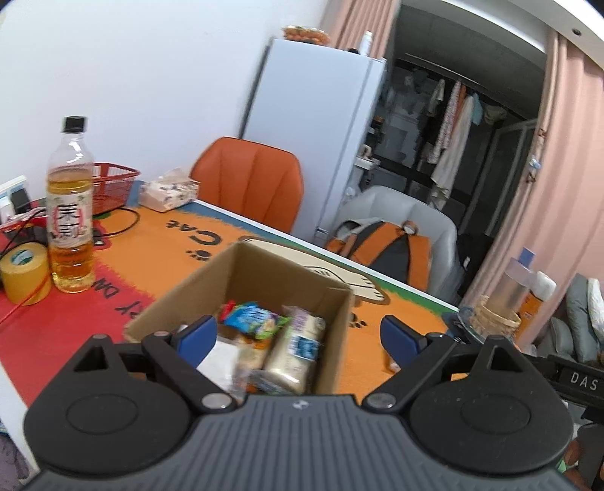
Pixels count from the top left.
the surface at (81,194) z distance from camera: 24.9 cm
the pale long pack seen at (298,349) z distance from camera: 26.2 cm
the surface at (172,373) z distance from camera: 6.8 cm
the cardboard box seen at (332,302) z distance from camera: 33.6 cm
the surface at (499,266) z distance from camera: 142.5 cm
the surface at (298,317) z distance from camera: 30.9 cm
